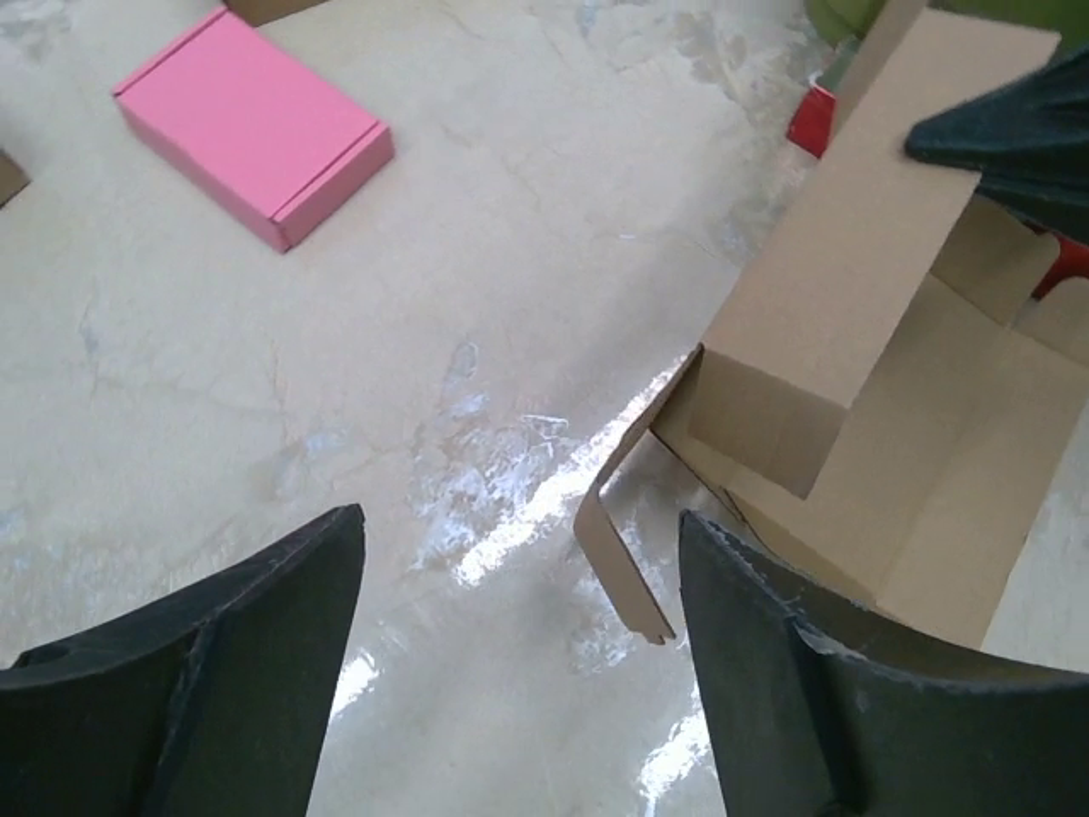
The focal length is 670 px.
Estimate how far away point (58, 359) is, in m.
0.330
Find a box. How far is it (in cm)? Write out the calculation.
Location: (262, 135)
Edges: (165, 50), (345, 200)
Span in the image = √((345 − 165)² + (200 − 50)²) = 234 px
Actual span ≈ 13.2 cm
Depth = focal length × actual span / span in the image = 670 × 13.2 / 234 = 37.8 cm
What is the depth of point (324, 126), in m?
0.350
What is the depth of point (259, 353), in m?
0.336
